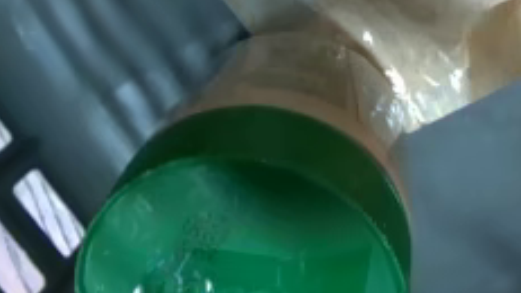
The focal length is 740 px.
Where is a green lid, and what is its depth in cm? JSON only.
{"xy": [244, 251], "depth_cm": 13.9}
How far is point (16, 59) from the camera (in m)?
0.218
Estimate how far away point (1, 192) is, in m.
0.196
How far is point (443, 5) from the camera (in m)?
0.175
